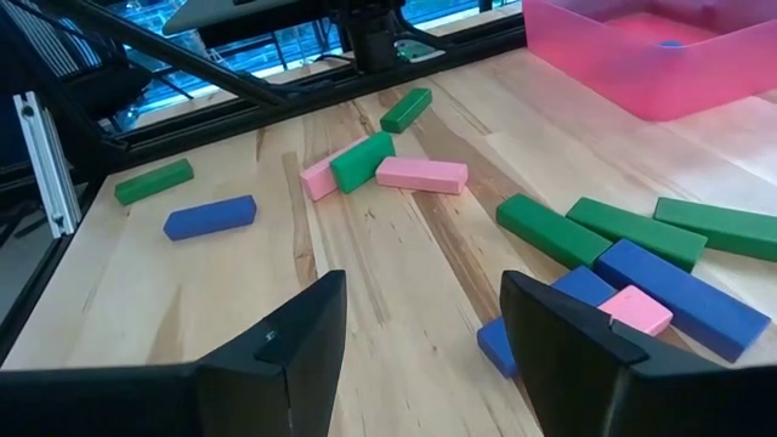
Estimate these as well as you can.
Input: Shifting the blue block at pixel <716, 319> which way, right or left in the camera view, would widen the horizontal gap between it and the pink block at pixel <438, 176>?
Output: right
Input: Under the rule 'ignore the pink block at pixel <438, 176> unless it is the nearer of it and the blue block at pixel <716, 319> to the lens', is the pink block at pixel <438, 176> ignored?
Output: yes
Input: Reading the objects left to right like words in a sentence, does the blue block at pixel <716, 319> come after or before the green block at pixel <573, 244>?
Output: after
Input: A point further along the ray from the green block at pixel <573, 244> past the pink block at pixel <438, 176> lies on which side of the pink block at pixel <438, 176>, left or right?
Output: left
Input: Suppose we store range-from-camera for the pink block at pixel <438, 176> and the blue block at pixel <716, 319>. Which gets the maximum of the two ranges, the pink block at pixel <438, 176> or the blue block at pixel <716, 319>?
Output: the pink block
